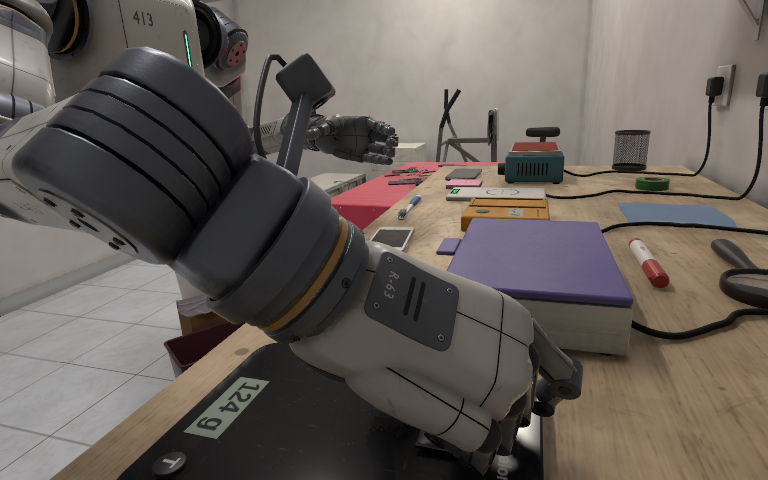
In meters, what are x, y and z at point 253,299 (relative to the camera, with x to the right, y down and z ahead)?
(-0.046, 0.021, 0.165)

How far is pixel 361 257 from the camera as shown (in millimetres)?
185

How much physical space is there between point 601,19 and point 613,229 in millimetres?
3000

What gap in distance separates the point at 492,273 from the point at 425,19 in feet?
13.802

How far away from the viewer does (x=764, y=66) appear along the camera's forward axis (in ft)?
2.766

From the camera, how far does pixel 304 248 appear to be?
16.6 centimetres

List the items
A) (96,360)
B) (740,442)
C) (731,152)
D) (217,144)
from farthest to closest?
1. (96,360)
2. (731,152)
3. (740,442)
4. (217,144)

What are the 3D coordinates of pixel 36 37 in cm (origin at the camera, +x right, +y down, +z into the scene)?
(-32.7, -19.1, 43.7)

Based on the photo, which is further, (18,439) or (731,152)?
(18,439)

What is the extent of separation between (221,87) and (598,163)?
8.607 feet

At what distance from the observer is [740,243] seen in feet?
2.040

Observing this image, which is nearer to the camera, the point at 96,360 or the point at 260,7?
the point at 96,360

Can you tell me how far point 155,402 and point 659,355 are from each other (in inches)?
15.40

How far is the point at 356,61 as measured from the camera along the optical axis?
440.2 cm

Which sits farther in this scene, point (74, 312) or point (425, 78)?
point (425, 78)

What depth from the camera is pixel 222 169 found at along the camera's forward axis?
6.61 inches

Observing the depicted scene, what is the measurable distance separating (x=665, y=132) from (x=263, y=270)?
64.22 inches

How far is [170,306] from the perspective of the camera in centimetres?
272.1

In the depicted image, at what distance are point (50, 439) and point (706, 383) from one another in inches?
79.98

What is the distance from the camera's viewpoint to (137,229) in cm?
14.4

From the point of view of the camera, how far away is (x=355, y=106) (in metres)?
4.532

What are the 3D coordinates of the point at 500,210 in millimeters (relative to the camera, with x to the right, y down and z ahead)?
(184, -46, 732)

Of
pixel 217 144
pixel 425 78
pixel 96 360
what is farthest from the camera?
pixel 425 78
